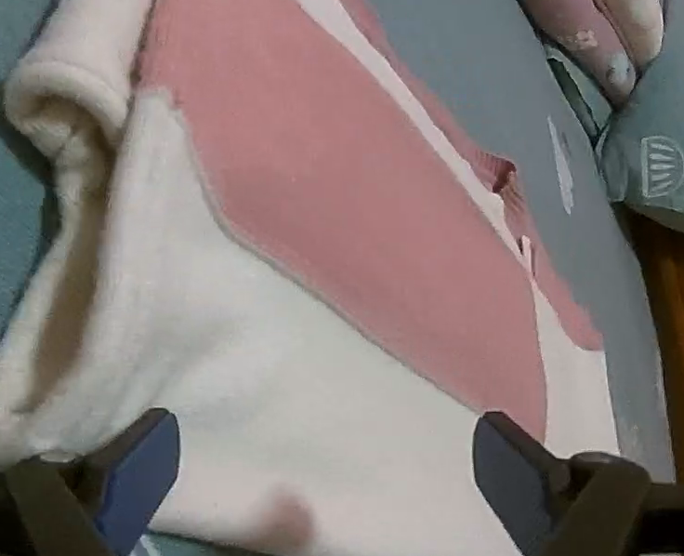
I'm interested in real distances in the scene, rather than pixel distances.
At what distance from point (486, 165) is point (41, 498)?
415 millimetres

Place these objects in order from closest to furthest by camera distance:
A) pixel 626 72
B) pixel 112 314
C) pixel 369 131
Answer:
1. pixel 112 314
2. pixel 369 131
3. pixel 626 72

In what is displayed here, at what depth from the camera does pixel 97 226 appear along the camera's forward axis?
146mm

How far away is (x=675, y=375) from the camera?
41.48 inches

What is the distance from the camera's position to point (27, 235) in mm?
139

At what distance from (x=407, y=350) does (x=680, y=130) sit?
0.958 m

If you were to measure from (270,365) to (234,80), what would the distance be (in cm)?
7.8

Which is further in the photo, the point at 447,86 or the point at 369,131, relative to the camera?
the point at 447,86

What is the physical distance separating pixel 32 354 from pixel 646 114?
1092 millimetres

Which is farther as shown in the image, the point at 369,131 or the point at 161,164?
the point at 369,131

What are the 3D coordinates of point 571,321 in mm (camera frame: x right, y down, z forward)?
(164, 31, 482)

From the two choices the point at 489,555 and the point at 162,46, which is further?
the point at 489,555

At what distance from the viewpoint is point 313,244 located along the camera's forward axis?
208 millimetres

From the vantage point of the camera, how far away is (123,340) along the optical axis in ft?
0.431

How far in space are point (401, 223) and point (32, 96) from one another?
158 mm

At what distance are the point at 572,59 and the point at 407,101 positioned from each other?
79.5cm

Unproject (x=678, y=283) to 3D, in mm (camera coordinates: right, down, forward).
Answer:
(597, 11, 1133)

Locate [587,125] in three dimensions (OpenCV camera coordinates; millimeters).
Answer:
(398, -243, 1058)

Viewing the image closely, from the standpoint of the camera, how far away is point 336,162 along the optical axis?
23.1cm

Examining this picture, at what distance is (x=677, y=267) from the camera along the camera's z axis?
3.769 ft

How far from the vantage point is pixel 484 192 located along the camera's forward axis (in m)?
0.383

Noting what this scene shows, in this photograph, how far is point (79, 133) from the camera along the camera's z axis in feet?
0.477

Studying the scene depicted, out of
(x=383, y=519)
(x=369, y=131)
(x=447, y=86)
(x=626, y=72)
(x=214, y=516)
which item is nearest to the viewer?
(x=214, y=516)
